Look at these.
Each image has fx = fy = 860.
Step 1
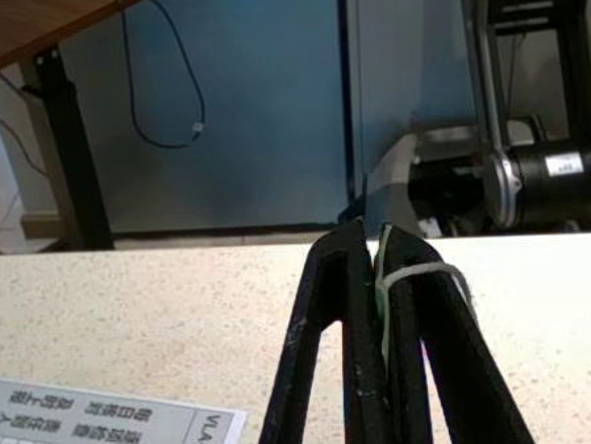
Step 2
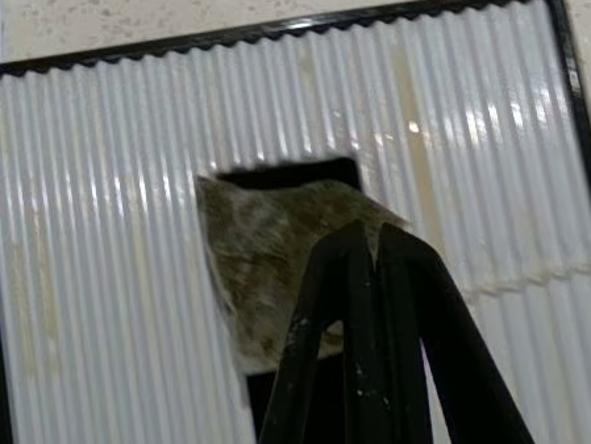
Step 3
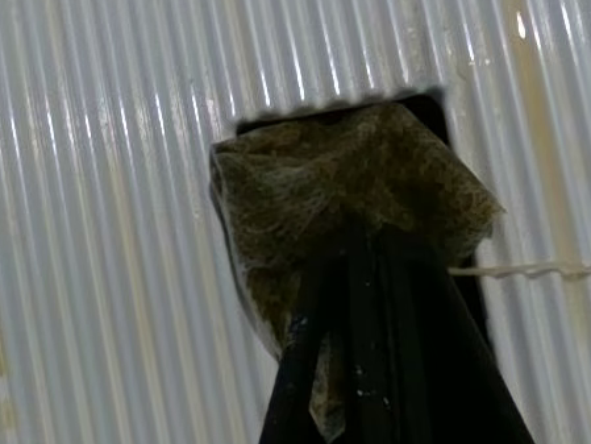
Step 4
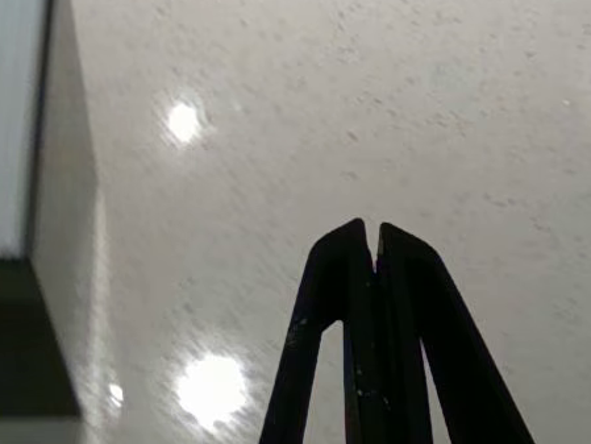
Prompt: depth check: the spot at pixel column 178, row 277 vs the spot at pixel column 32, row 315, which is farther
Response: spot at pixel column 178, row 277

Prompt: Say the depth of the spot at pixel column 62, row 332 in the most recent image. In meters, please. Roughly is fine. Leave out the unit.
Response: 0.3

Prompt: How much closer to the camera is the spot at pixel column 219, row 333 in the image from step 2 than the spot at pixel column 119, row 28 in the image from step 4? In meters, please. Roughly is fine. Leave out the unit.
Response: 0.3

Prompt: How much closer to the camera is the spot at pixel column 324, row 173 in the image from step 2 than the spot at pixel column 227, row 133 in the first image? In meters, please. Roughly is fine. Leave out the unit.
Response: 1.7

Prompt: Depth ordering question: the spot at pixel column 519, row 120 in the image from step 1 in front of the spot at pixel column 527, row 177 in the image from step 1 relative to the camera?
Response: No.

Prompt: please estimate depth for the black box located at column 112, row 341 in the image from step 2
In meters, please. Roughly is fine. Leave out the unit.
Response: 0.2

